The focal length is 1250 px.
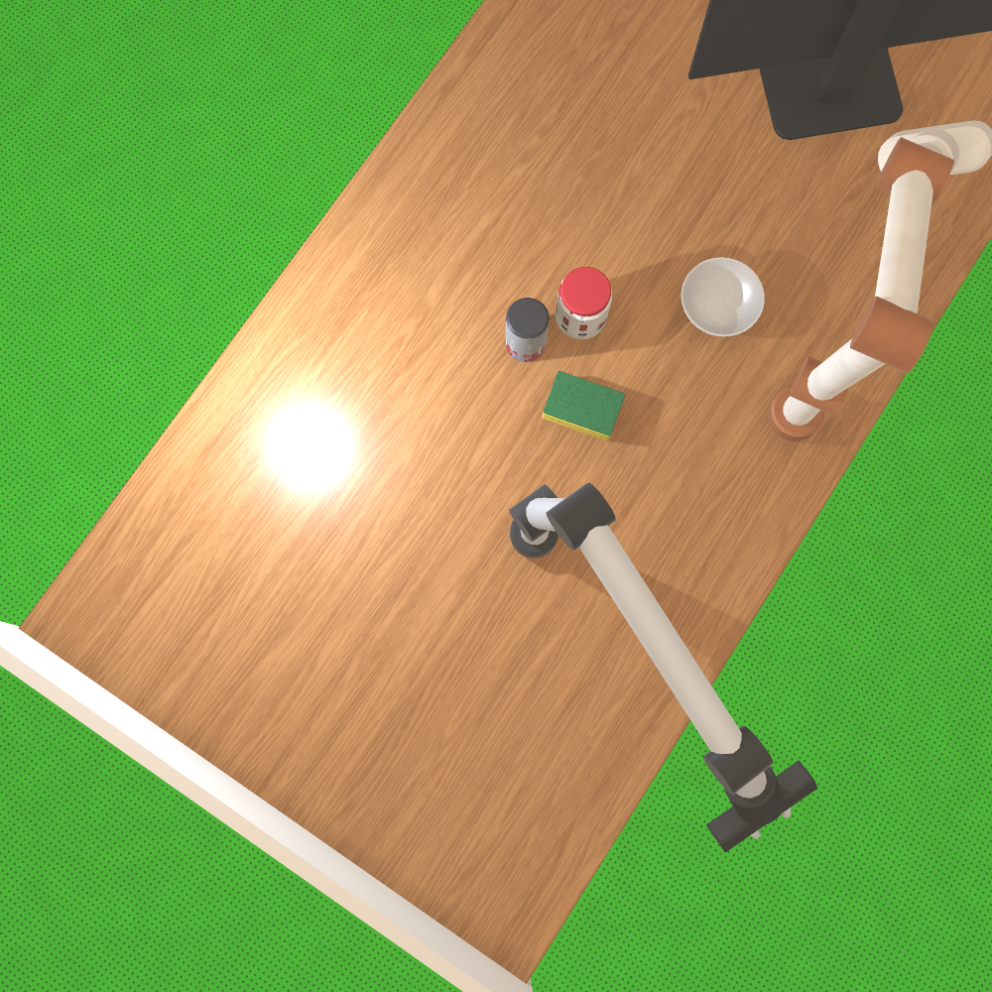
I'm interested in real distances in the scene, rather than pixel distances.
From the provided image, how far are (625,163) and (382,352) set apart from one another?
517 mm

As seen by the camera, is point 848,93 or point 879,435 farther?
point 879,435

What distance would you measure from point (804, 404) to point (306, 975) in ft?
5.561

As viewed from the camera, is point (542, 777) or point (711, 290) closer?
point (542, 777)

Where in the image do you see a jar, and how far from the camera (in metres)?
(583, 303), 1.909 metres

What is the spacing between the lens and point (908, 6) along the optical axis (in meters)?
1.896

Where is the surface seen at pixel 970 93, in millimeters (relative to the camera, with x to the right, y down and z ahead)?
(800, -678, 2109)

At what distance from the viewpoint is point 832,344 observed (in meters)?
2.019

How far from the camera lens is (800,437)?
196.1cm

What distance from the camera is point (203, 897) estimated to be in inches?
108.13

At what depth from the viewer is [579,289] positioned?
1.913 metres

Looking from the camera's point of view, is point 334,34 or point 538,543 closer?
point 538,543

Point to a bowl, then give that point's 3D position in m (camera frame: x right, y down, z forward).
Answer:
(722,297), at (0.368, -0.323, 2.030)

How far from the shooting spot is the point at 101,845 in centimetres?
276.8

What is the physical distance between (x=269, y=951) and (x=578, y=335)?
1575 mm

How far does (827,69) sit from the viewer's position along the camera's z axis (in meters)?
2.027

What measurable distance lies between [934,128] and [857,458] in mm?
1398

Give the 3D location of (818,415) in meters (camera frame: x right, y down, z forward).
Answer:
(0.506, -0.127, 1.958)

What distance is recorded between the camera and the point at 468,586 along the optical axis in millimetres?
1937
